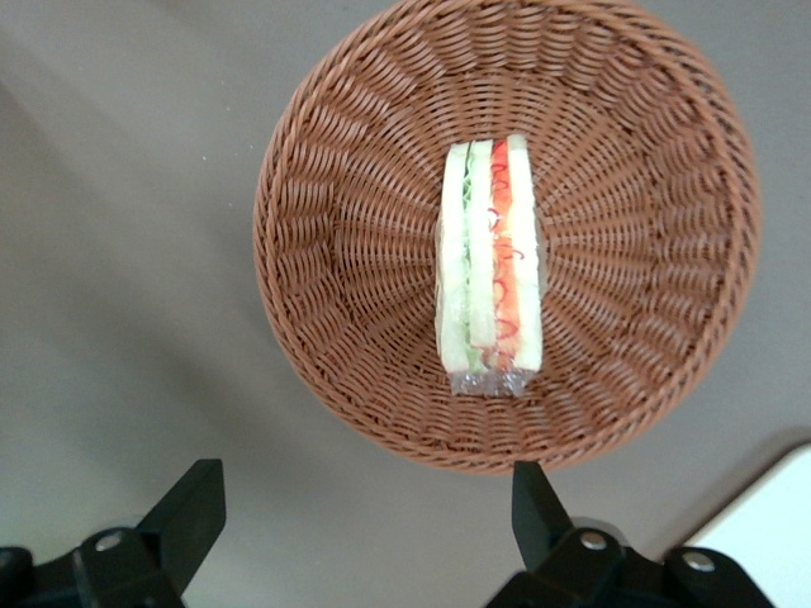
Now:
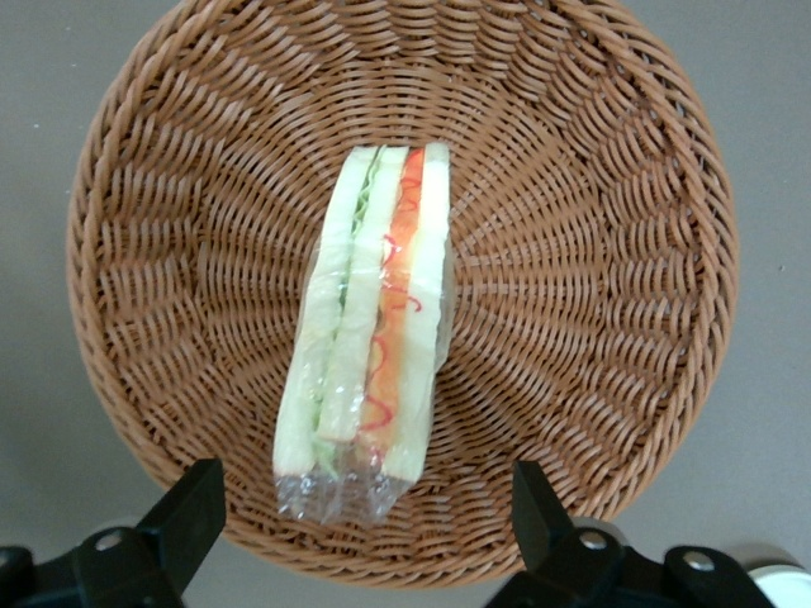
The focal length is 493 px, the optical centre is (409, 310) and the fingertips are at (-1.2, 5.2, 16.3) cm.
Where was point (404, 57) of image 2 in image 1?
[480, 69]
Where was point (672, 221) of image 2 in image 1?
[704, 172]
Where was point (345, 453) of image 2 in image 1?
[490, 355]
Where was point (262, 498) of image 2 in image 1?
[404, 417]
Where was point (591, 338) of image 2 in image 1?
[646, 272]
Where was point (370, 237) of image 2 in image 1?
[478, 211]
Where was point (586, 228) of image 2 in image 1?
[635, 185]
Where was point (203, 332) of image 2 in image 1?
[342, 299]
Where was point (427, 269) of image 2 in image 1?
[523, 229]
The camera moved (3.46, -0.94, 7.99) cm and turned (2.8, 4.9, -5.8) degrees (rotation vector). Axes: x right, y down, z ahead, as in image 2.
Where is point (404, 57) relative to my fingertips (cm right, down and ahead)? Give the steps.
In image 1: (480, 69)
Lens distortion: small
Corrected for the turn = (480, 69) rotated by (-2.8, -4.9, 5.8) degrees = (458, 106)
Shift in x = 458 - 404 = 54 px
Pixels from centre = 458 - 409 = 49 px
Depth = (focal length · move right - pixels from centre · move ahead) / shift = (493 · 3.46 - 49 · 7.99) / 54 = (1705.78 - 391.51) / 54 = 1314.27 / 54 = 24.3 cm
Right of the camera = (x - centre x) · depth / focal length = (404 - 409) · 24.3 / 493 = -0.2 cm
Down from the camera = (y - centre y) · depth / focal length = (57 - 310) · 24.3 / 493 = -12.5 cm
From the fingertips = (right, down, depth) - fingertips = (-0.2, -12.5, 24.3) - (-1.2, 5.2, 16.3) = (1.0, -17.7, 8.0) cm
Would the fingertips close on that exact spot? no
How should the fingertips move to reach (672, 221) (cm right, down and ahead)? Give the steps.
In image 1: (704, 172)
Lens distortion: small, but the shift is too small to rely on once the turn is undone
Estimated depth ≈ 21.2 cm
Right of the camera = (x - centre x) · depth / focal length = (672 - 409) · 21.2 / 493 = 11.3 cm
Down from the camera = (y - centre y) · depth / focal length = (221 - 310) · 21.2 / 493 = -3.8 cm
From the fingertips = (right, down, depth) - fingertips = (11.3, -3.8, 21.2) - (-1.2, 5.2, 16.3) = (12.5, -9.0, 4.9) cm
Would the fingertips close on that exact spot? no
